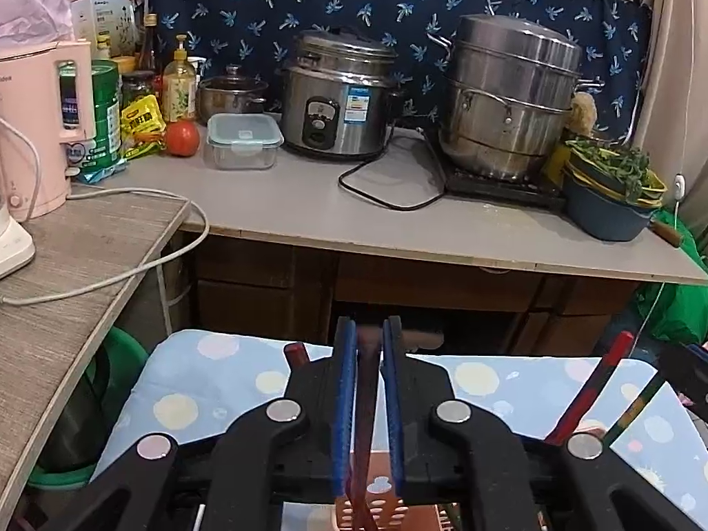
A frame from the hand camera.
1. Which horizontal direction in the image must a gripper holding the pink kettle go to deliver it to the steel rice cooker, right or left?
right
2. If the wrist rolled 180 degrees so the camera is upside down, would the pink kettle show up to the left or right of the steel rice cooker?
right
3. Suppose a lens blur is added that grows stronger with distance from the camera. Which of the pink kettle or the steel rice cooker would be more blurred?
the steel rice cooker
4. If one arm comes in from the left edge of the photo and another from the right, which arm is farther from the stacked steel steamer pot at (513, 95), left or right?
left
